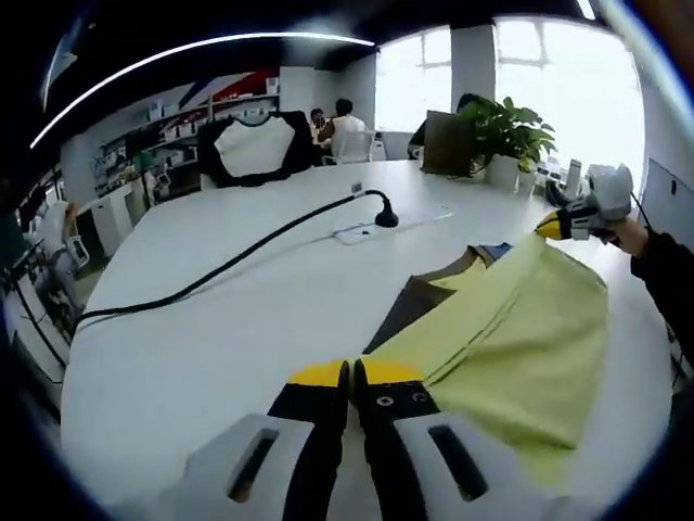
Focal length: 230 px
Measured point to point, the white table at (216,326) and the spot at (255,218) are 26.0 cm apart.
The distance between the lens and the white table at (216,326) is 17.4 cm.
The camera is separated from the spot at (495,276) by 20.7 cm.
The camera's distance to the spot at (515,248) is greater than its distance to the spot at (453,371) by 12.7 cm.
